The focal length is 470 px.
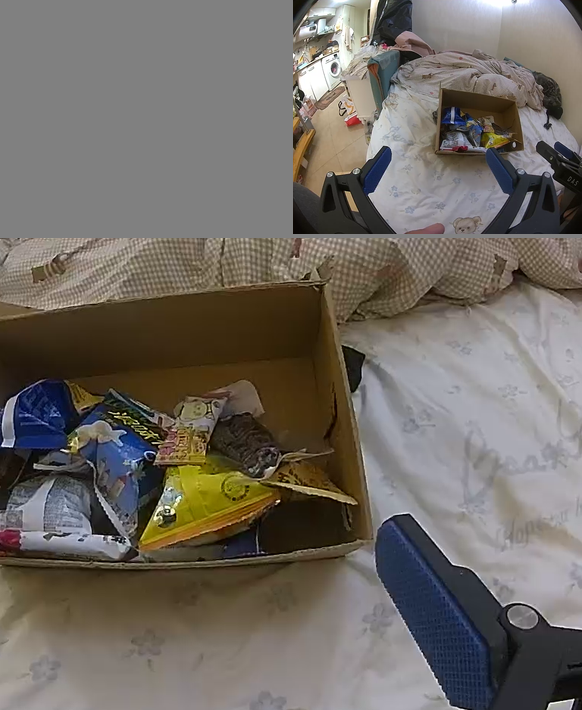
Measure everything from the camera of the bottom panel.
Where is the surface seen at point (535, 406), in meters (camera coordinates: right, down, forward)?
(0.245, -0.053, 0.414)

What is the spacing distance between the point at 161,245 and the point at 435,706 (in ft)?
1.978

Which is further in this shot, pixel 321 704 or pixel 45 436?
pixel 45 436

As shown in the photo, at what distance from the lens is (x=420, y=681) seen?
10.83 inches

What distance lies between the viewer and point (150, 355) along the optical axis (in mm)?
372

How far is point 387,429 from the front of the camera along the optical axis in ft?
1.379

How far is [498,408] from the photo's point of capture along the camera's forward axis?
42.1 cm

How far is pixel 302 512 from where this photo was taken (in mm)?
363

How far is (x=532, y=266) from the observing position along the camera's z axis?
0.561 metres

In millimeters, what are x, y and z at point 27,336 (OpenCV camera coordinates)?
(-206, -105, 314)

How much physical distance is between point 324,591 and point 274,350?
0.664 feet

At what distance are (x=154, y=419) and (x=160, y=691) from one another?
20.8cm

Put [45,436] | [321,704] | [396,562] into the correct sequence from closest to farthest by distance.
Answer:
[396,562]
[321,704]
[45,436]

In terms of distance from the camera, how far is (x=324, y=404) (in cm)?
36.7

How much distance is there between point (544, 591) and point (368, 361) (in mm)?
295

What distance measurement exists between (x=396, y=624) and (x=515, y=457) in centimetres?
18.0

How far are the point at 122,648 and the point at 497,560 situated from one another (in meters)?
0.273

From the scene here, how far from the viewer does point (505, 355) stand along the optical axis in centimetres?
47.8

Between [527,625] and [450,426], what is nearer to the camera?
[527,625]

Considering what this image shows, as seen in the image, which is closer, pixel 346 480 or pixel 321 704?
pixel 321 704

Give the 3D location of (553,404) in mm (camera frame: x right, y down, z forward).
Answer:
(267, -54, 412)

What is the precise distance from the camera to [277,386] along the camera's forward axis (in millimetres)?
395

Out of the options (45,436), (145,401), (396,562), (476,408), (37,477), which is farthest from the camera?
(476,408)
